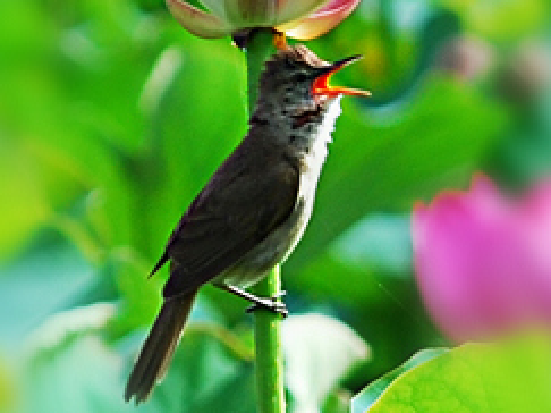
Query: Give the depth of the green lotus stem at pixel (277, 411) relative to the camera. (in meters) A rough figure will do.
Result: It's 1.01 meters away.
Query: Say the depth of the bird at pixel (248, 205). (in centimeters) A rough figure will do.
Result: Roughly 101 centimeters.
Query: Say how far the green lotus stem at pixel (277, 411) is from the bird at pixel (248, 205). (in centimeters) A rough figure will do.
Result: That's roughly 9 centimeters.
